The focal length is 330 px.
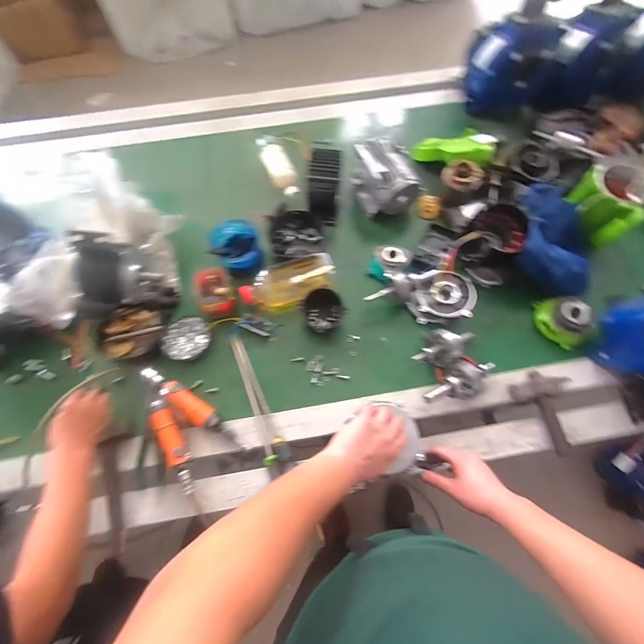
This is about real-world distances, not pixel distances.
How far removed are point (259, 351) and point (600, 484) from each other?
1.549 m

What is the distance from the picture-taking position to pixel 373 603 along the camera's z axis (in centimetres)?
31.3

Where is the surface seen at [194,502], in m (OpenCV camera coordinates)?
(-0.243, 0.346, 0.631)

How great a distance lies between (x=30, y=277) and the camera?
0.669 metres

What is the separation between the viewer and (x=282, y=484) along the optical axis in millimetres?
386

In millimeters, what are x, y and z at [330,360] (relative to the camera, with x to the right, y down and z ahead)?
(19, 86, 745)

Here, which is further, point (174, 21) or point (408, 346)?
point (174, 21)

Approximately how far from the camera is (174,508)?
0.631 metres

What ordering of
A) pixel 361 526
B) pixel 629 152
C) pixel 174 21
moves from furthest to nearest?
pixel 174 21
pixel 361 526
pixel 629 152

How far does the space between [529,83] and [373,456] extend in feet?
3.644

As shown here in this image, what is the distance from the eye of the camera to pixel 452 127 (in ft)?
3.573

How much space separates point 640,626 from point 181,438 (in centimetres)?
69.7

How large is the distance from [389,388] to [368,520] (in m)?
0.763

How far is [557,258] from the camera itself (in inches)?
28.82

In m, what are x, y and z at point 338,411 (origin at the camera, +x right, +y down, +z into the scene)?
(0.036, 0.192, 0.707)

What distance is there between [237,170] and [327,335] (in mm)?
582

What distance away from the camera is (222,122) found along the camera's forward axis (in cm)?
118.3

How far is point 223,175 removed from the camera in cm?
96.3

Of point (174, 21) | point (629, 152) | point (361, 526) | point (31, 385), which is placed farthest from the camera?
point (174, 21)

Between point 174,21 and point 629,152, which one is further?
point 174,21

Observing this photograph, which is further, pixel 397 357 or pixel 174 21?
pixel 174 21

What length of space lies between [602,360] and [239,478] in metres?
0.812

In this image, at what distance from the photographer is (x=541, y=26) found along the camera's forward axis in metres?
0.828
